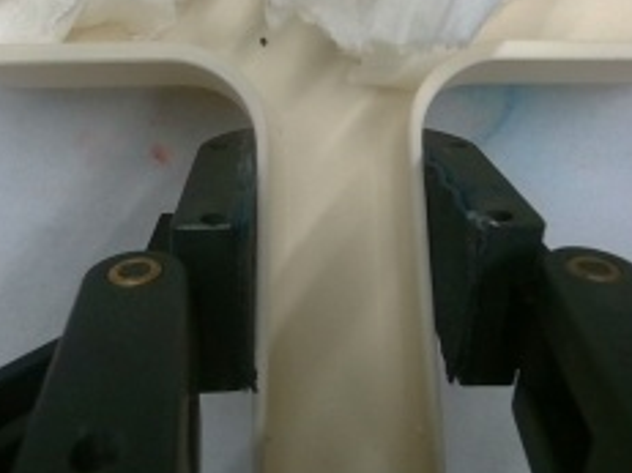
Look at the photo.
1. Estimate how far from the lens the dustpan at <343, 302> is. Reply in plain English.
It's about 0.091 meters away.
2. How far from the camera would you say pixel <491, 250> is? Reply in plain English.
Somewhere near 0.065 meters.
3. What's the depth of pixel <461, 69> in this frame? Reply in plain English.
Maybe 0.084 meters.
4. Determine the distance from the dustpan at <343, 302> to pixel <214, 277>. Reply in plain English.
It's about 0.029 meters.
5. Need to know how much deeper pixel <526, 179> is than pixel <214, 277>. Reply in plain English.
Roughly 0.052 meters.
6. Looking at this photo, what's the depth of pixel <67, 64>? Reply in plain English.
I'd say 0.081 meters.
